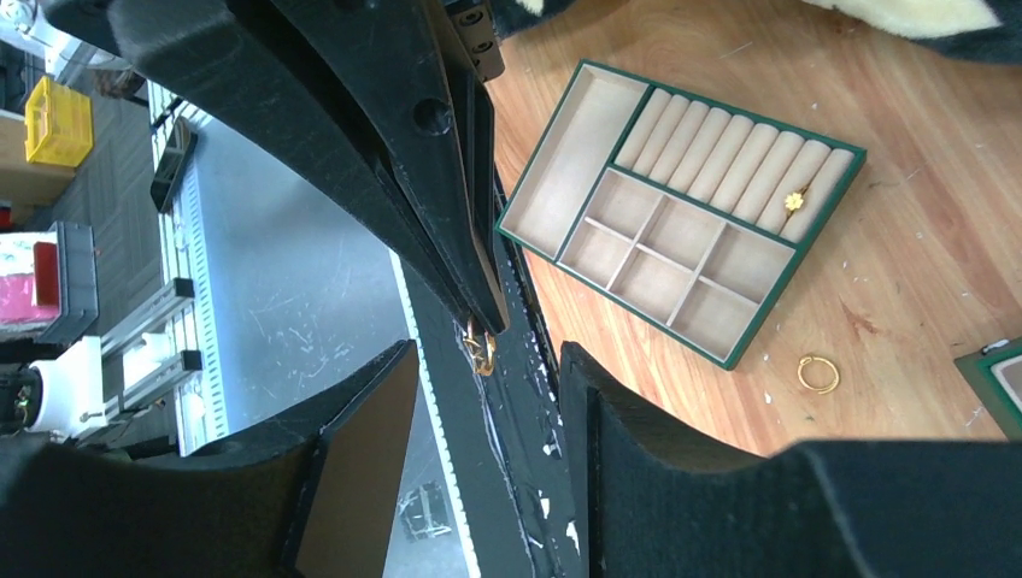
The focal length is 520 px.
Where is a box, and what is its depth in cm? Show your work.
Location: (665, 183)
Opposite edges: (609, 297), (726, 105)
Size in pixels = sqrt((726 - 609)**2 + (297 - 105)**2) = 225 px
Physical size ~ 15.5 cm
Distance from the camera = focal length * physical size / size in pixels = 520 * 15.5 / 225 = 35.8 cm
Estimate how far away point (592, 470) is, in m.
0.09
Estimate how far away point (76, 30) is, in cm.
9.0
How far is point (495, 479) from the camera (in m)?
0.44
